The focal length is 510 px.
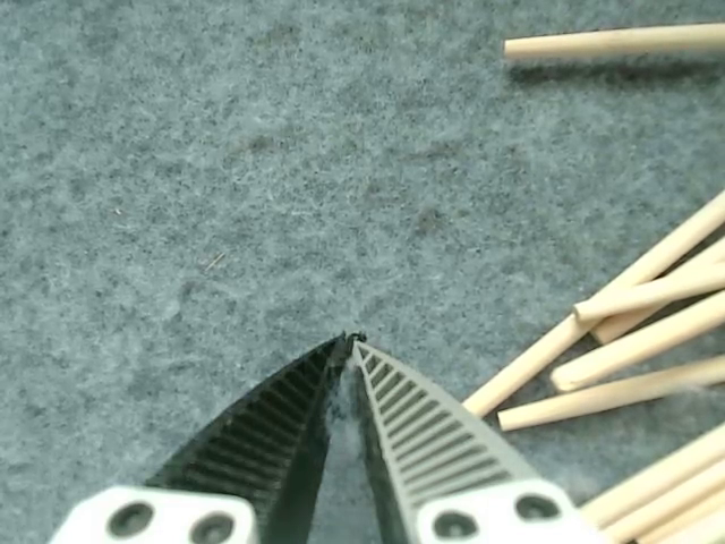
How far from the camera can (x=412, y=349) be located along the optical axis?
129mm

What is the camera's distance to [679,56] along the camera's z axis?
0.415 ft

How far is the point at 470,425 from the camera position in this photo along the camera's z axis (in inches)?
3.61

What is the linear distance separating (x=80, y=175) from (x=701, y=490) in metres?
0.17

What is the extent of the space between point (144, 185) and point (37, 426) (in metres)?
0.07

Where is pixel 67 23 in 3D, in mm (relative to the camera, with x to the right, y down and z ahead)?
(-86, -73, 150)

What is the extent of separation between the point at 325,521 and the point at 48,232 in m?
0.11

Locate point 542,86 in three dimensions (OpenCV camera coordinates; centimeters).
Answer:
(4.6, -4.7, 13.0)

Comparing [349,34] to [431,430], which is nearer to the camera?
[431,430]

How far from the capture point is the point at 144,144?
0.14 metres

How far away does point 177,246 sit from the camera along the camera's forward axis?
0.14 m

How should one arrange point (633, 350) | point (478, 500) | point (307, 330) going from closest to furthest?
point (478, 500), point (633, 350), point (307, 330)

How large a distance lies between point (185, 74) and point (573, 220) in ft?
0.37

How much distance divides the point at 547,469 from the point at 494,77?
0.322ft

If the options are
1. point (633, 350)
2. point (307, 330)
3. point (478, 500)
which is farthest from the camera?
point (307, 330)

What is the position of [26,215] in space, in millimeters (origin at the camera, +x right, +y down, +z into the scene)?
(-95, -16, 146)

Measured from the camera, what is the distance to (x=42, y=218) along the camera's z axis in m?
0.14

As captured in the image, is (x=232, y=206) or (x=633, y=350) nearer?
(x=633, y=350)

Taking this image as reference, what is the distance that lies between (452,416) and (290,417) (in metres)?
0.03

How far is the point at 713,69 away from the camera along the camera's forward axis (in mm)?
125

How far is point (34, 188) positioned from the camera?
147mm

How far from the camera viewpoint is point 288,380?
0.11 meters

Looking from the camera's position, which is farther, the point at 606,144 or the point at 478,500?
the point at 606,144
